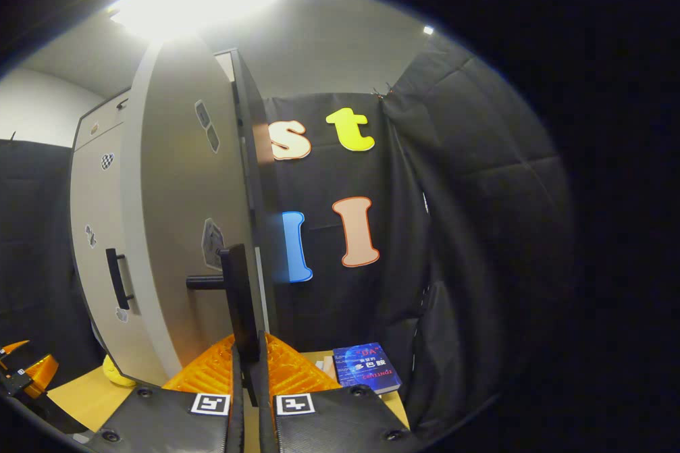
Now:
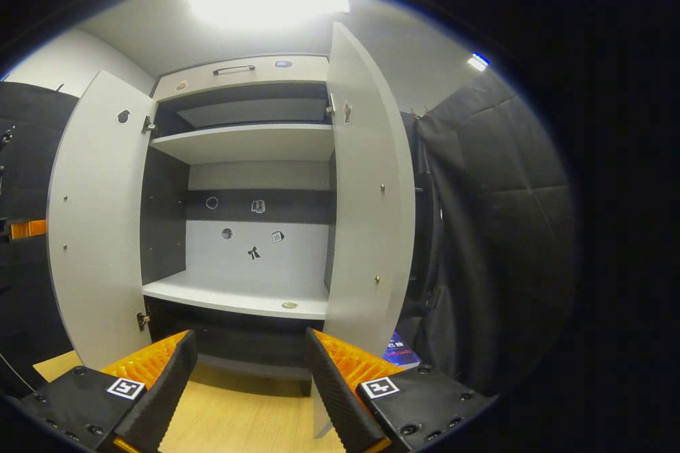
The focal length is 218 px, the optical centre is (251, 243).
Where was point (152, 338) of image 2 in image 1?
hidden
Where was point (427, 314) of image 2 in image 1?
[423, 315]
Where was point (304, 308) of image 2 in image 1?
hidden
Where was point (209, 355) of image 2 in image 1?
hidden
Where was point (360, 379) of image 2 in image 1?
on the gripper
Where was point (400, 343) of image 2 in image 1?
[383, 361]
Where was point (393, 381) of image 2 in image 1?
on the gripper
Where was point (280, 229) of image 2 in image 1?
hidden
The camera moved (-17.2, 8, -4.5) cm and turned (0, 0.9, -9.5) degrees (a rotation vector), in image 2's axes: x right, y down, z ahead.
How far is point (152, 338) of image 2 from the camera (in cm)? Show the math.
In image 1: hidden, so can't triangulate
Depth by eye ~ 52.9 cm
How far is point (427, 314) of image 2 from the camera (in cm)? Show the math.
In image 1: (423, 315)
Lens distortion: too large to triangulate
Depth by eye ~ 70.3 cm
